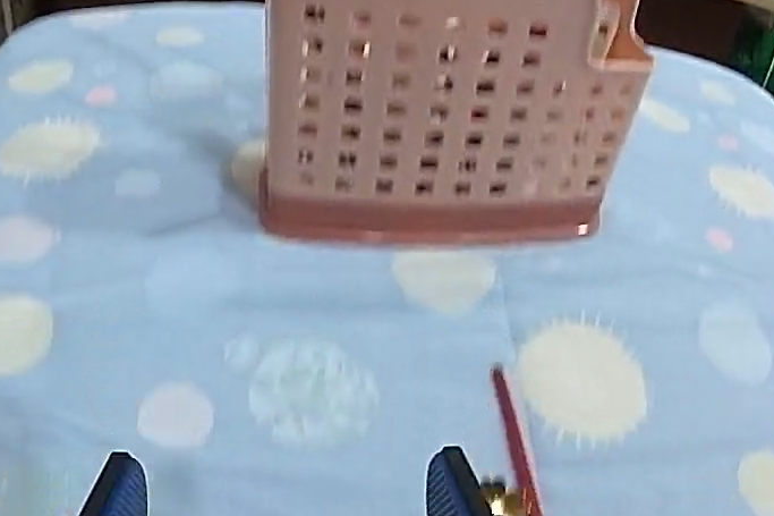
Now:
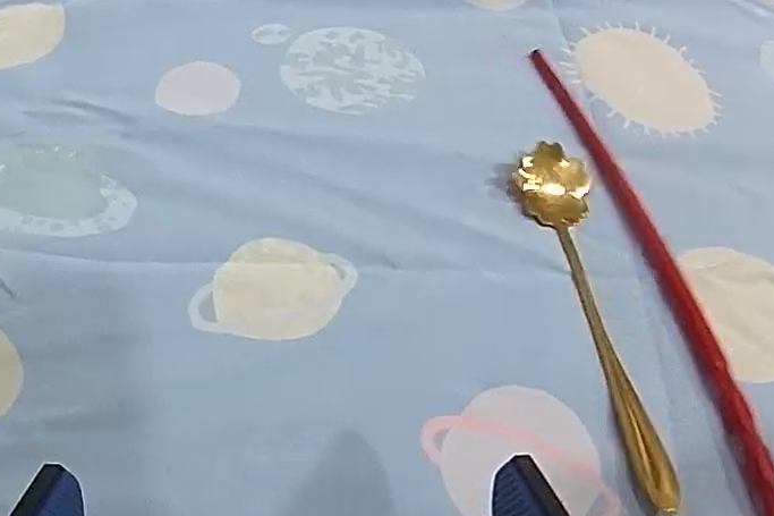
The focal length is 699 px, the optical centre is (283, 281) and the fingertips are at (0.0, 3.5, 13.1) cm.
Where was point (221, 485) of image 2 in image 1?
out of view
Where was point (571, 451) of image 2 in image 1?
out of view
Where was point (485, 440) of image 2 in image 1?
out of view
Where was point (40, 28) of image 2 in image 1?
[29, 331]
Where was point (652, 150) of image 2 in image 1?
[581, 462]
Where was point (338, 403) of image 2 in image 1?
out of view
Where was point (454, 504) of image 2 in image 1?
out of view
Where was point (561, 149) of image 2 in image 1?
[502, 483]
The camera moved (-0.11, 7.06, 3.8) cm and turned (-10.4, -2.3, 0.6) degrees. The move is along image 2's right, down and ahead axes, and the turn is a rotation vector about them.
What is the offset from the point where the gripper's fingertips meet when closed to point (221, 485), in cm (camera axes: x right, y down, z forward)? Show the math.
Match in image 1: out of view, so can't triangulate
Depth by eye ≈ 15.9 cm
Right of the camera ≈ -1.5 cm
Down from the camera ≈ 4.8 cm
From the fingertips = (right, down, depth) − fingertips = (-1.5, 4.8, 15.9) − (0.0, 3.5, 13.1) = (-1.5, 1.3, 2.8) cm
Between the fingers? no
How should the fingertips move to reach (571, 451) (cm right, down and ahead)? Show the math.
Match in image 1: out of view, so can't triangulate
Depth by eye ≈ 16.3 cm
Right of the camera ≈ 7.3 cm
Down from the camera ≈ 4.3 cm
From the fingertips = (right, down, depth) − fingertips = (7.3, 4.3, 16.3) − (0.0, 3.5, 13.1) = (7.3, 0.8, 3.2) cm
Between the fingers? no
